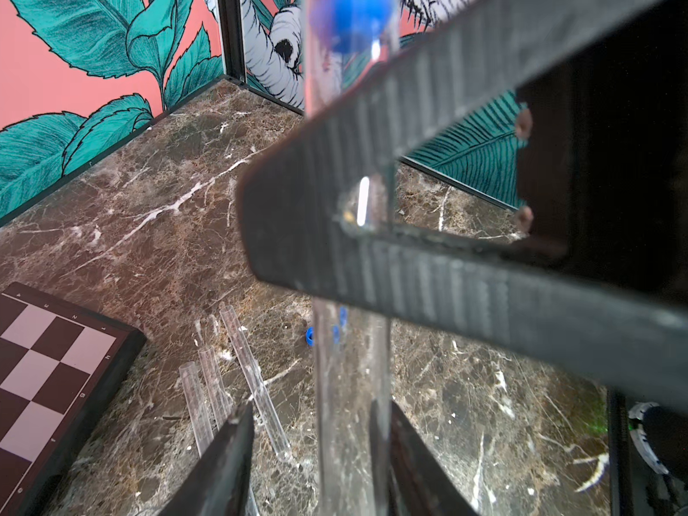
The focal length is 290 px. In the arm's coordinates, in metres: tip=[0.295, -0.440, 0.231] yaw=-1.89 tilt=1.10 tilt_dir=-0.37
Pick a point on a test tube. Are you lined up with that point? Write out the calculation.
Test tube: pixel (247, 362)
Where the gripper would land if lowered vertically: (289, 454)
Error right in the image ≈ -0.047 m
Error up in the image ≈ 0.074 m
Image right, in the arm's axes = (cos(yaw), sin(yaw)) = (cos(-1.89), sin(-1.89)) = (-0.314, -0.949)
Image up, in the arm's axes = (-sin(yaw), cos(yaw)) = (0.949, -0.314)
Move = error right × image right + error up × image up = -0.047 × (-0.314, -0.949) + 0.074 × (0.949, -0.314) = (0.085, 0.021) m
Target = tip + move = (0.295, -0.440) + (0.085, 0.021) = (0.380, -0.419) m
Distance to move = √(0.085² + 0.021²) = 0.088 m
Lined up (within 0.02 m)? 0.088 ≥ 0.02, so no
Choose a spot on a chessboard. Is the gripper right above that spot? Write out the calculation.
Chessboard: pixel (7, 403)
Where the gripper would land if lowered vertically: (289, 454)
Error right in the image ≈ -0.238 m
Error up in the image ≈ 0.031 m
Image right, in the arm's axes = (cos(yaw), sin(yaw)) = (cos(-1.89), sin(-1.89)) = (-0.314, -0.949)
Image up, in the arm's axes = (-sin(yaw), cos(yaw)) = (0.949, -0.314)
Move = error right × image right + error up × image up = -0.238 × (-0.314, -0.949) + 0.031 × (0.949, -0.314) = (0.104, 0.216) m
Target = tip + move = (0.295, -0.440) + (0.104, 0.216) = (0.399, -0.224) m
Distance to move = √(0.104² + 0.216²) = 0.240 m
Lined up (within 0.02 m)? 0.240 ≥ 0.02, so no
